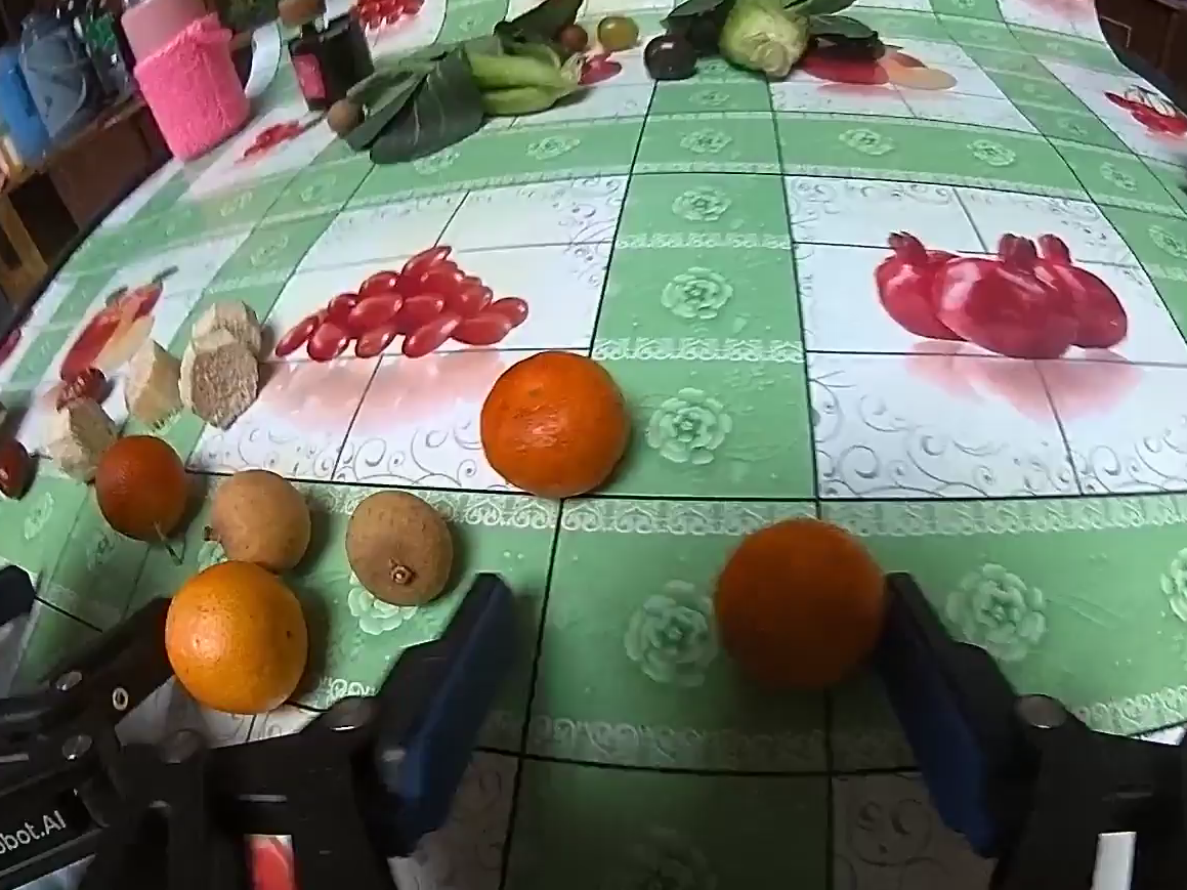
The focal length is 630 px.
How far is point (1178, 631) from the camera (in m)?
0.11
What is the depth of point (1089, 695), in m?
0.10
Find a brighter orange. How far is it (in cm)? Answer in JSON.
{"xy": [798, 591], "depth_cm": 9.9}
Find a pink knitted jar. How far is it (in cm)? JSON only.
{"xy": [189, 82], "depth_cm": 31.4}
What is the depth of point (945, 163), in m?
0.23
